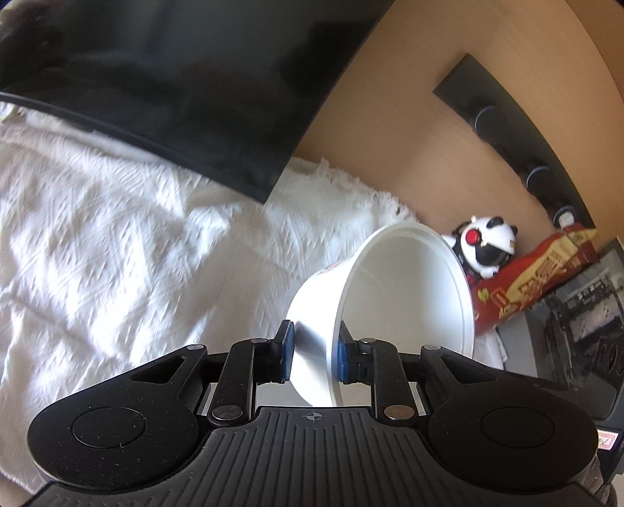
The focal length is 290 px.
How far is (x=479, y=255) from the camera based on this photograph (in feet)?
1.311

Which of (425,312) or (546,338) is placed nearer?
(425,312)

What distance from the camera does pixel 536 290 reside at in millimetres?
414

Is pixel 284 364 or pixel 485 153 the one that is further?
pixel 485 153

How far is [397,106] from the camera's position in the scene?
0.376 metres

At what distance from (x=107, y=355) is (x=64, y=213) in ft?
0.579

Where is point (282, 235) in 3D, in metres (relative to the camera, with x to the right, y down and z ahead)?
(-0.044, -0.032, 0.420)

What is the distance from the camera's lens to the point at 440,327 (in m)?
0.188

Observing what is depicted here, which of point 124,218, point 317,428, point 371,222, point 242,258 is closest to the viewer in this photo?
point 317,428

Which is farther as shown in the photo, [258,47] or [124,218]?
[124,218]

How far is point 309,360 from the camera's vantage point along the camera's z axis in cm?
12.7

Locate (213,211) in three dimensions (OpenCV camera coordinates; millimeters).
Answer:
(-124, -58, 351)

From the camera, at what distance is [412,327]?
190 millimetres

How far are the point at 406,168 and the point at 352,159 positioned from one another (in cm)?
9.0

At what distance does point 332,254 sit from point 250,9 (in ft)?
1.190

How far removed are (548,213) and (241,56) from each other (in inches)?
23.39

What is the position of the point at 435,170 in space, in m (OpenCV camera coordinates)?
(0.205, -0.146, 0.446)

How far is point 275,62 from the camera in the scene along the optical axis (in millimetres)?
244

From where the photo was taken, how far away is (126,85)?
0.249m

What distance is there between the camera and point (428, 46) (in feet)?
0.971

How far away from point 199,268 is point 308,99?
0.220 m

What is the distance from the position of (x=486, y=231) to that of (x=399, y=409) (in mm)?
413

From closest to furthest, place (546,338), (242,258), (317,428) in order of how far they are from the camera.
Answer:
(317,428) < (242,258) < (546,338)
